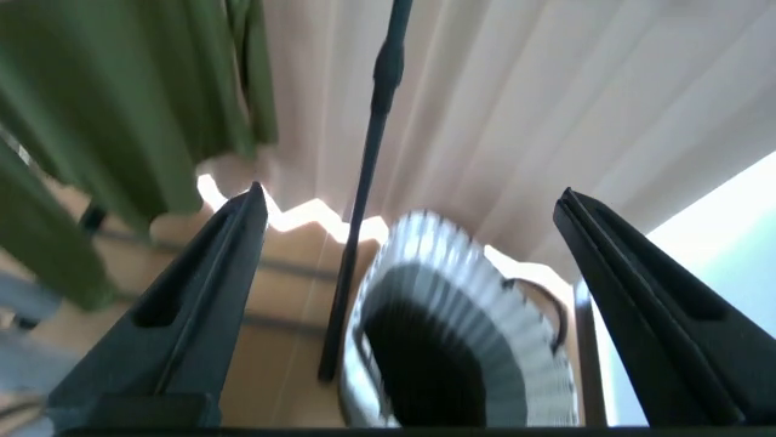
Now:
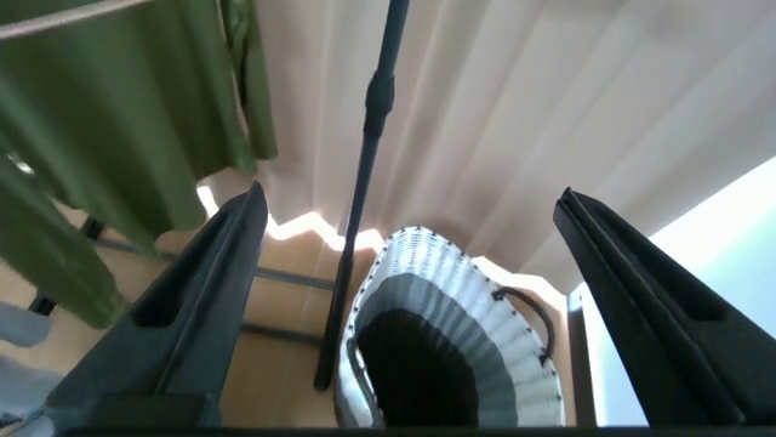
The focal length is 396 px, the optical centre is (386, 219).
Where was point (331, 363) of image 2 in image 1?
[335, 355]
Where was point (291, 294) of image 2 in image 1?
[294, 285]
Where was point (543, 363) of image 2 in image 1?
[555, 352]
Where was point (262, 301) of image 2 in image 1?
[265, 291]
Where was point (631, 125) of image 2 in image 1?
[643, 109]
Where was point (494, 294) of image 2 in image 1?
[502, 283]
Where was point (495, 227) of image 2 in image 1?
[501, 217]
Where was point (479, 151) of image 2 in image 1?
[486, 137]
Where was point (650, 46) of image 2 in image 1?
[665, 25]
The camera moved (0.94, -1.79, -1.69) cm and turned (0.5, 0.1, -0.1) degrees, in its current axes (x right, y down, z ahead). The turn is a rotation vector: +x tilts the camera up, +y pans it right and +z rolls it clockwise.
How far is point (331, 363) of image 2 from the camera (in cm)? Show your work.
Same point in image 1: (335, 355)
Lens distortion: small
Without the rotation = (335, 355) rotated by (-0.5, -0.1, 0.1) degrees = (334, 359)
Disparity in y = 359 − 363 = -4 px, too small to triangulate
Depth ≈ 103.3 cm
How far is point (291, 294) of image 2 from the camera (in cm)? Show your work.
Same point in image 1: (294, 285)
Lens distortion: small
Without the rotation = (294, 285) rotated by (-0.5, -0.1, 0.1) degrees = (293, 288)
Disparity in y = 288 − 294 = -6 px, too small to triangulate
Depth ≈ 110.7 cm
